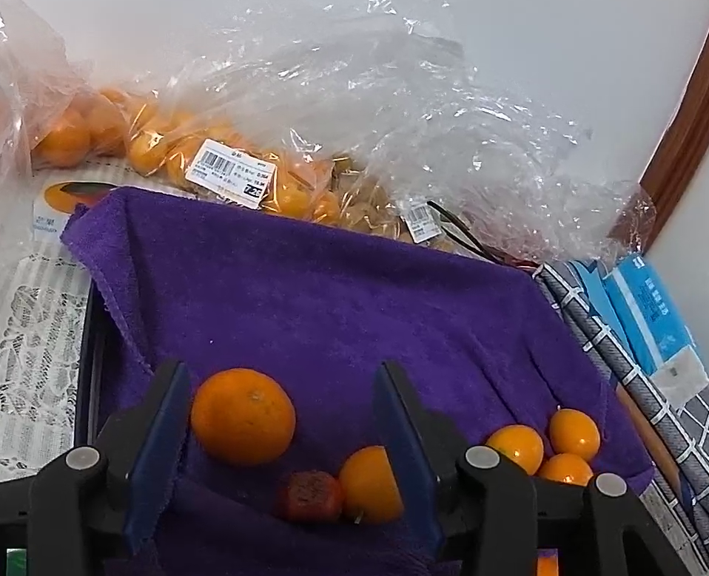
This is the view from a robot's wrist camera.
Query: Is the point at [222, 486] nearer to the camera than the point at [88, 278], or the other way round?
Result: the point at [222, 486]
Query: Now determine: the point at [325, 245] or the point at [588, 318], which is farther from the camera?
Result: the point at [588, 318]
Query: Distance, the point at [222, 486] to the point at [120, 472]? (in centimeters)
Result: 9.7 cm
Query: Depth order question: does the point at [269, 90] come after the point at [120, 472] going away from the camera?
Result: yes
